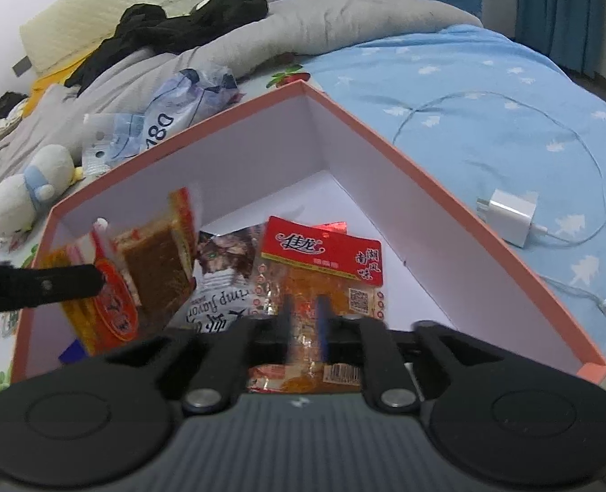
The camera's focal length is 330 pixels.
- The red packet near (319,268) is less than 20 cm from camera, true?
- no
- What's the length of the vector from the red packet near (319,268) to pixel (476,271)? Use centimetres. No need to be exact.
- 12 cm
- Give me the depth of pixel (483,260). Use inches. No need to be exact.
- 6 in
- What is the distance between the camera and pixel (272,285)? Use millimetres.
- 241 mm
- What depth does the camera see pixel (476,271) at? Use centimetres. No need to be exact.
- 16 cm
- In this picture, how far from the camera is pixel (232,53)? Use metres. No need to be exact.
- 0.58 m
